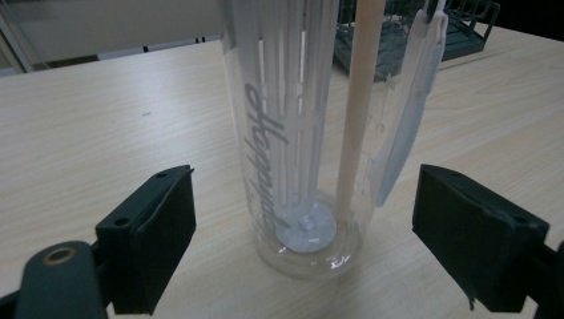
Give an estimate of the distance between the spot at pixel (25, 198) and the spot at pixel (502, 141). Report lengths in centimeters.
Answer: 39.5 cm
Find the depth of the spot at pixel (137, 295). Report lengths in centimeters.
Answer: 6.8 cm
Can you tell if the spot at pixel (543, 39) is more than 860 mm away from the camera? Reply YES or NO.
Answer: NO
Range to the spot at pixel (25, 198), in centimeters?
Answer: 21.4 cm
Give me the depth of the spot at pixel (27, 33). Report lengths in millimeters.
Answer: 1245 mm
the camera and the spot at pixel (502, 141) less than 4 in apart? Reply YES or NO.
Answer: NO
